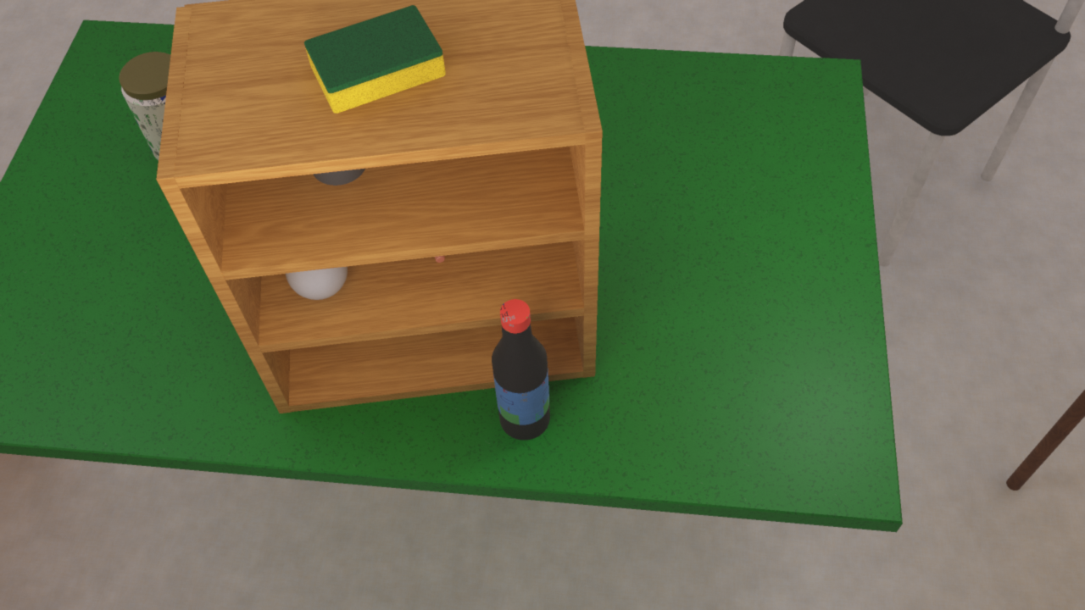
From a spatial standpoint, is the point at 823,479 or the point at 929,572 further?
the point at 929,572

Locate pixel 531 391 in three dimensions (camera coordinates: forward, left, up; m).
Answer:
(1.110, 0.011, -0.094)

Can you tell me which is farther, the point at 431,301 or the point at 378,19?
the point at 431,301

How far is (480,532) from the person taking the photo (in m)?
2.012

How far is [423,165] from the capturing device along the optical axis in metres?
1.056

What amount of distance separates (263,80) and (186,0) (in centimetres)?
220.9

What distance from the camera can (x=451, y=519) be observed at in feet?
6.654

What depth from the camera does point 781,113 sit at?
1.476 meters

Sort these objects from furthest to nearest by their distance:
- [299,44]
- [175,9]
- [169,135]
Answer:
[175,9]
[299,44]
[169,135]

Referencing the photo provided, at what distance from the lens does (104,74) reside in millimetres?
1561

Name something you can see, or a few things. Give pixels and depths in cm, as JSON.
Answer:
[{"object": "bottle", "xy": [520, 374], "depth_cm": 108.1}]

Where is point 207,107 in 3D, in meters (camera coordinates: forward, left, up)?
(0.918, 0.300, 0.177)

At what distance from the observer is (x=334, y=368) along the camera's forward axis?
124.7cm

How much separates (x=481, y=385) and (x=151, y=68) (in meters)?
0.617

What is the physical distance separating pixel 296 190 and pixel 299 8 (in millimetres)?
179

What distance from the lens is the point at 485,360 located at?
1.248 metres

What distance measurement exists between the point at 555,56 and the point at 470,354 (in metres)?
0.437

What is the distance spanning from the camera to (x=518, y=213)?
1.017 metres
